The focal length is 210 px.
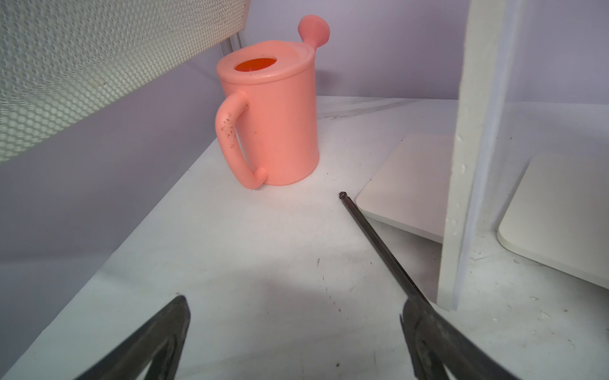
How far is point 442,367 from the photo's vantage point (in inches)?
3.12

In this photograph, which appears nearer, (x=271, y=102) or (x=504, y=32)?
(x=504, y=32)

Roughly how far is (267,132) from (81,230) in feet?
0.679

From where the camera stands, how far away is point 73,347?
0.163 meters

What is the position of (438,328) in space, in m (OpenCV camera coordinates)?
(0.048, 0.046, 0.073)

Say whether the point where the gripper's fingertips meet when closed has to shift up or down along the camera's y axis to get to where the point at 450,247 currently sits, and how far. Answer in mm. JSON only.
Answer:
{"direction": "up", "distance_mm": 20}

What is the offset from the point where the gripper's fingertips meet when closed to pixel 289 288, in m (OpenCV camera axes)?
(-0.009, 0.028, 0.079)

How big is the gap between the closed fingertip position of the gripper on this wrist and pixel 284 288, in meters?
0.086

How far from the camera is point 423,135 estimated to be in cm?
29.0

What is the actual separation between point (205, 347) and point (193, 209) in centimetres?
13.8

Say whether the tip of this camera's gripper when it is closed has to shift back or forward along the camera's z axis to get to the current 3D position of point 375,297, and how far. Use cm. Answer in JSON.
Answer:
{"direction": "forward", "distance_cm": 6.7}

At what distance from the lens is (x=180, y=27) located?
16.2 cm

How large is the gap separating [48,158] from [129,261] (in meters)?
0.107

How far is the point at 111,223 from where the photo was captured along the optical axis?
0.235 m

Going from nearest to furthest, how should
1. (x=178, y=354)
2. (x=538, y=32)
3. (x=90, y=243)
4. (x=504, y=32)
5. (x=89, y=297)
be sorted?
(x=504, y=32)
(x=178, y=354)
(x=89, y=297)
(x=90, y=243)
(x=538, y=32)

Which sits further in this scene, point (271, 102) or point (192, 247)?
point (192, 247)

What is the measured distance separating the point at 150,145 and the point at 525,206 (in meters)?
0.408

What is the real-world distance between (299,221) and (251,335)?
99 millimetres

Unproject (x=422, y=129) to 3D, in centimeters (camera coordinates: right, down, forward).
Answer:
(17.3, -7.6, 30.1)

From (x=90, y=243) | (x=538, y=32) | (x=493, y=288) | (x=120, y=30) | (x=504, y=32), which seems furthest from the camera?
(x=538, y=32)

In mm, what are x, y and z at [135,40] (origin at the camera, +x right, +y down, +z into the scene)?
(-106, -89, 137)

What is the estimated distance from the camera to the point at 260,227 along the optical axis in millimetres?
220

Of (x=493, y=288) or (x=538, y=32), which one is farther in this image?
(x=538, y=32)

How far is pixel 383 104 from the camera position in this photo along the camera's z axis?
14.38 inches

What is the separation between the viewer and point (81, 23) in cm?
11.3

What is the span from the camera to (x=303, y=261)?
189 mm

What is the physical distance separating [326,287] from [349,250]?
37 mm
